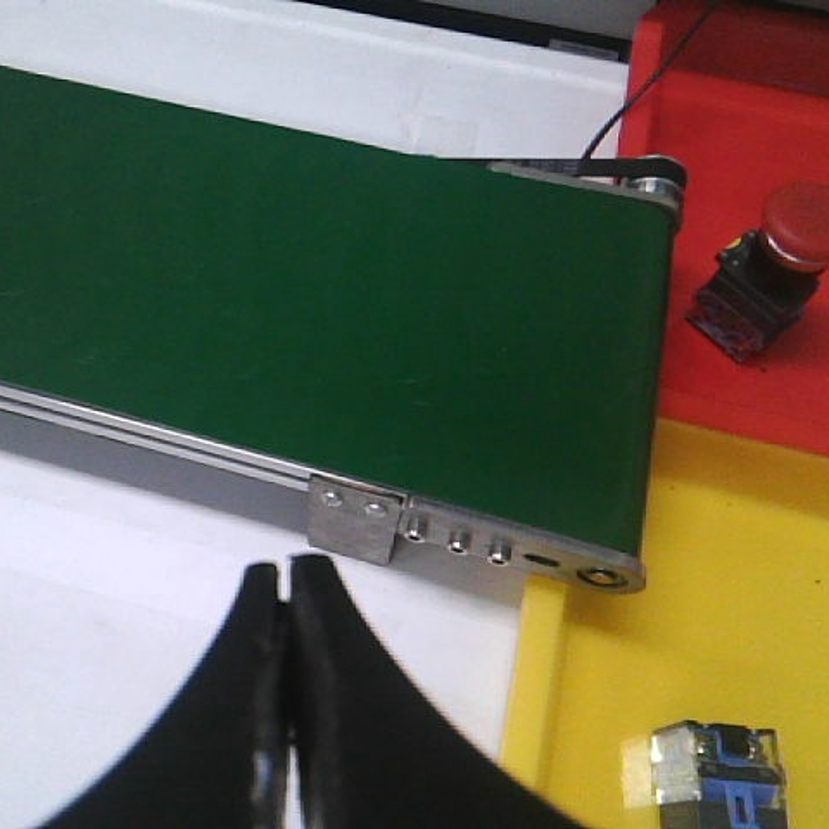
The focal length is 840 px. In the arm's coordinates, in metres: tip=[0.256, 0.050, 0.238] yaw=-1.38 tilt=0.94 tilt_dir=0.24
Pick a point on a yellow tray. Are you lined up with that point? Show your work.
Yellow tray: at (729, 638)
Going straight down, the gripper lands at: (343, 822)
Gap right in the picture ≈ 0.151 m
Gap up in the picture ≈ 0.057 m
Picture right, in the arm's axes = (cos(yaw), sin(yaw)) = (cos(-1.38), sin(-1.38)) = (0.190, -0.982)
Picture up, in the arm's axes = (-sin(yaw), cos(yaw)) = (0.982, 0.190)
Move = gap right * picture right + gap up * picture up = 0.151 * (0.190, -0.982) + 0.057 * (0.982, 0.190) = (0.085, -0.137) m
Target = tip + move = (0.256, 0.050) + (0.085, -0.137) = (0.341, -0.087) m
Distance to move = sqrt(0.085^2 + (-0.137)^2) = 0.161 m
Lined up (within 0.02 m)? 0.161 >= 0.02, so no
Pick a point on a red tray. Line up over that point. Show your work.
Red tray: at (745, 107)
Going straight down, the gripper lands at: (343, 822)
Gap right in the picture ≈ 0.232 m
Gap up in the picture ≈ 0.328 m
Picture right, in the arm's axes = (cos(yaw), sin(yaw)) = (cos(-1.38), sin(-1.38)) = (0.190, -0.982)
Picture up, in the arm's axes = (-sin(yaw), cos(yaw)) = (0.982, 0.190)
Move = gap right * picture right + gap up * picture up = 0.232 * (0.190, -0.982) + 0.328 * (0.982, 0.190) = (0.366, -0.166) m
Target = tip + move = (0.256, 0.050) + (0.366, -0.166) = (0.622, -0.116) m
Distance to move = sqrt(0.366^2 + (-0.166)^2) = 0.402 m
Lined up before the move (within 0.02 m)? 0.402 >= 0.02, so no
